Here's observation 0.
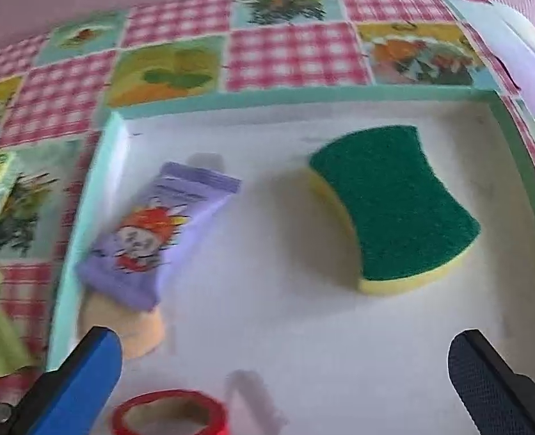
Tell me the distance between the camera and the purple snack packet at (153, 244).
~8.7 inches.
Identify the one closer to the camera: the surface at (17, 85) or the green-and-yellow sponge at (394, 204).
The green-and-yellow sponge at (394, 204).
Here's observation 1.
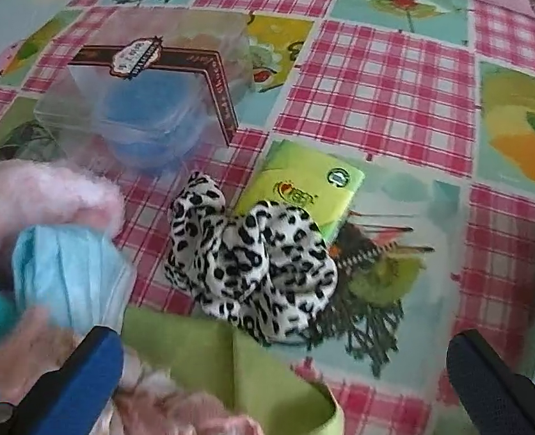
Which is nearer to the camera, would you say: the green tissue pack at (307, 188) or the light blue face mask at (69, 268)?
The light blue face mask.
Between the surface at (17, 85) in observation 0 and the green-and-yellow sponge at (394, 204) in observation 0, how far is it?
~16.6 inches.
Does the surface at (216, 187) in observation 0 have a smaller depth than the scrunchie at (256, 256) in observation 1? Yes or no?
No.
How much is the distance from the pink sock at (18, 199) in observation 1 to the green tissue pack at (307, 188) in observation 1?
~5.5 inches.
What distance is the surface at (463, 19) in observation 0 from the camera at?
~14.0 inches.
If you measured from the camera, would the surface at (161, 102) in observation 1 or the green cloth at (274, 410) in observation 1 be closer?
The green cloth at (274, 410) in observation 1.
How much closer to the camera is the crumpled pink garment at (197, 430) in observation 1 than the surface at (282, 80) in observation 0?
7.8 inches.
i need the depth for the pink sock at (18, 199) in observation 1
~6.2 inches.
